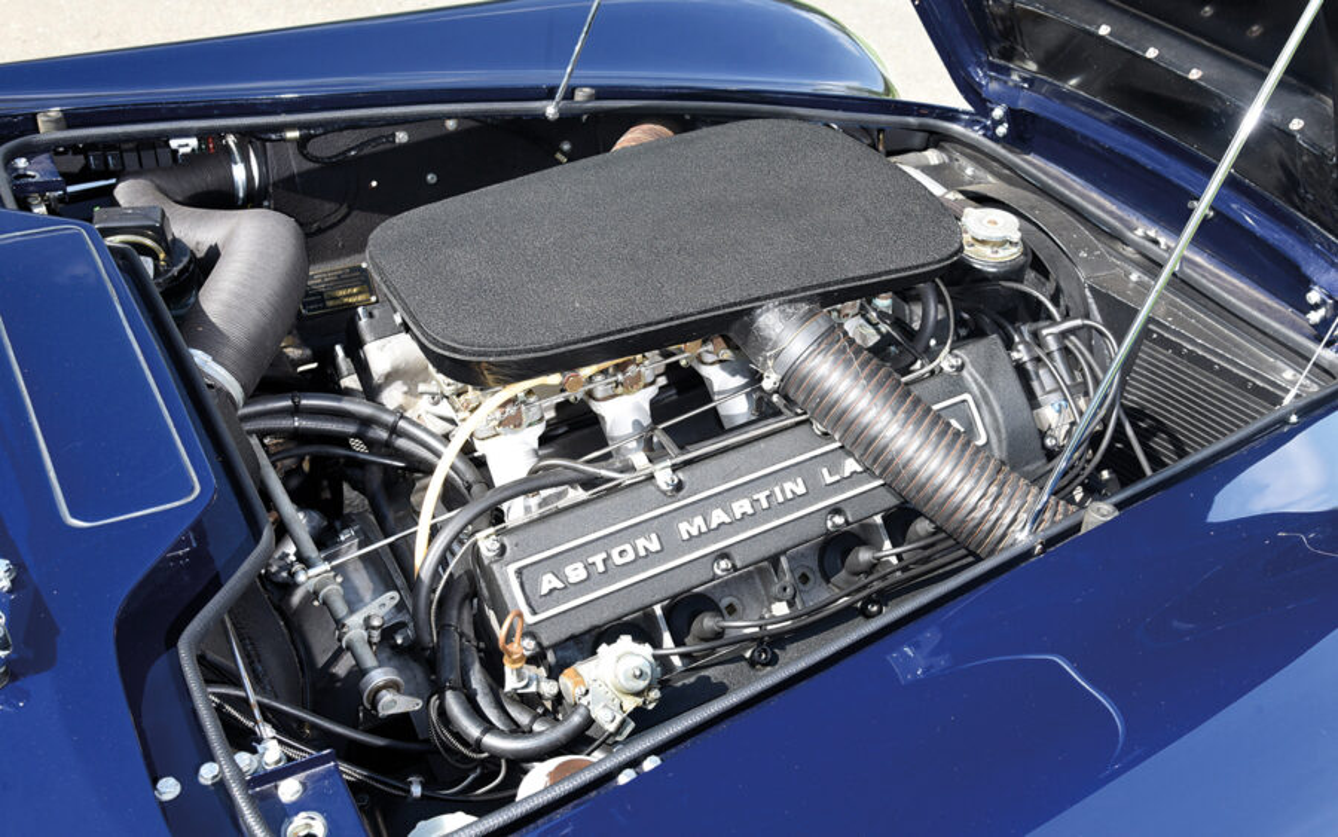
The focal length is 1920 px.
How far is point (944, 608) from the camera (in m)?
1.70
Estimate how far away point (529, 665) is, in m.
1.91
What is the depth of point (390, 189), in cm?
242.3
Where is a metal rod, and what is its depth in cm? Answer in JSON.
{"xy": [247, 680], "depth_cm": 165.6}
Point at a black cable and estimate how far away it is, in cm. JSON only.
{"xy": [825, 604], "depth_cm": 198.7}
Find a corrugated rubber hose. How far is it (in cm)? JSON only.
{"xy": [891, 428], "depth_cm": 194.4}
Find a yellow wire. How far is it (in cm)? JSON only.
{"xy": [460, 446], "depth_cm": 196.2}
